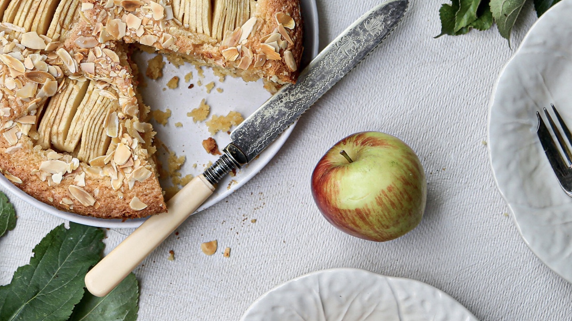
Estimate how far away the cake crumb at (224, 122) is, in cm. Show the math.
Endpoints: (207, 127), (243, 118)
True span: about 2.4 cm
Span in pixels = sqrt((243 - 207)^2 + (127 - 118)^2) = 37 px
Focal length: about 1500 px
Depth = focal length * true span / span in pixels = 1500 * 2.4 / 37 = 97.3 cm
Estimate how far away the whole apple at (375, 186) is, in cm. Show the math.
Endpoints: (311, 186), (426, 186)
True span: about 7.2 cm
Span in pixels = 426 - 311 = 115 px
Depth = focal length * true span / span in pixels = 1500 * 7.2 / 115 = 93.9 cm
